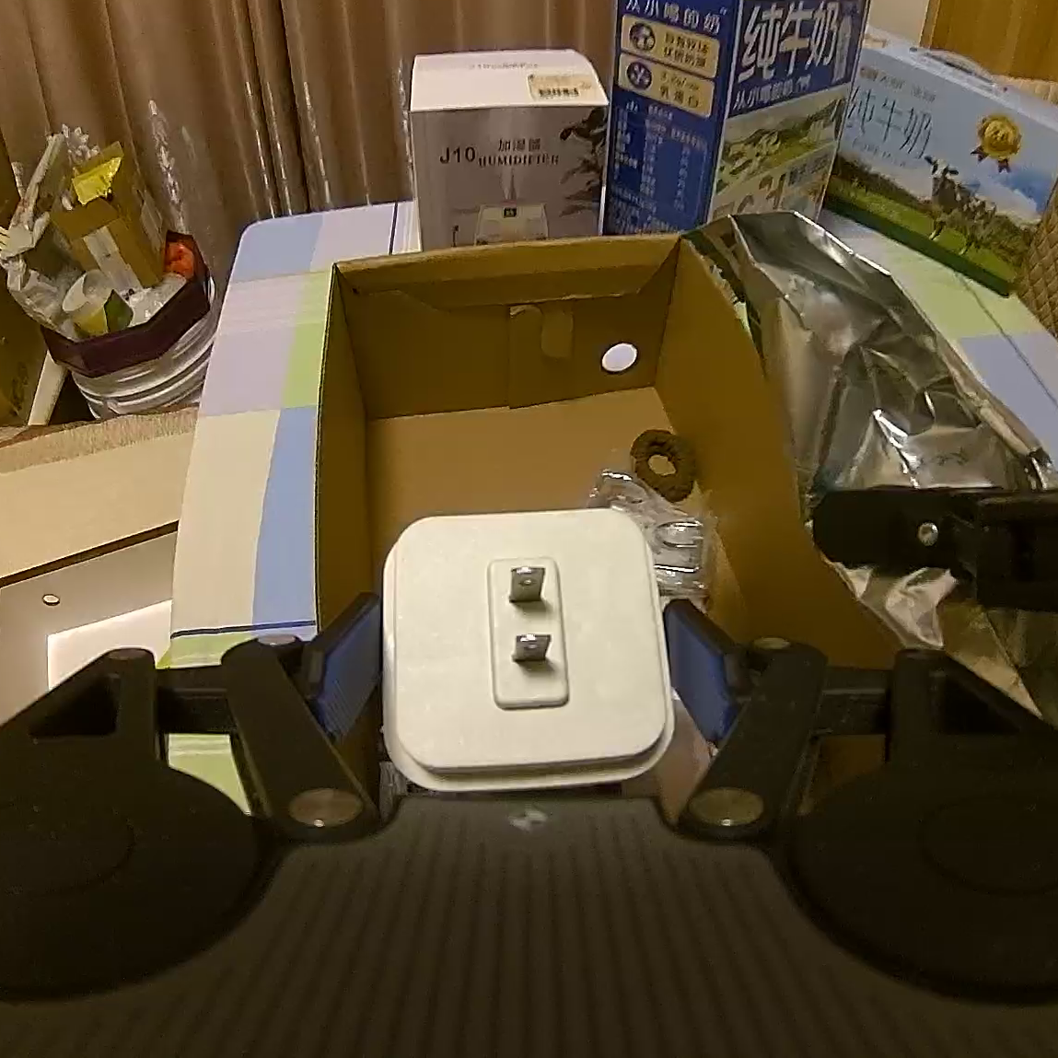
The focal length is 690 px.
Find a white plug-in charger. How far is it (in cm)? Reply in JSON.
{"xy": [523, 627], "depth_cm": 13.1}
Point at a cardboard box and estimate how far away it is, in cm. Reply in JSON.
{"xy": [507, 129], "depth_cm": 42.5}
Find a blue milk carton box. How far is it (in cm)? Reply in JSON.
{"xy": [738, 53], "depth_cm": 36.2}
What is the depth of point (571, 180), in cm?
46.1
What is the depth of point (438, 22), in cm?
125.8
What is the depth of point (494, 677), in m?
0.125
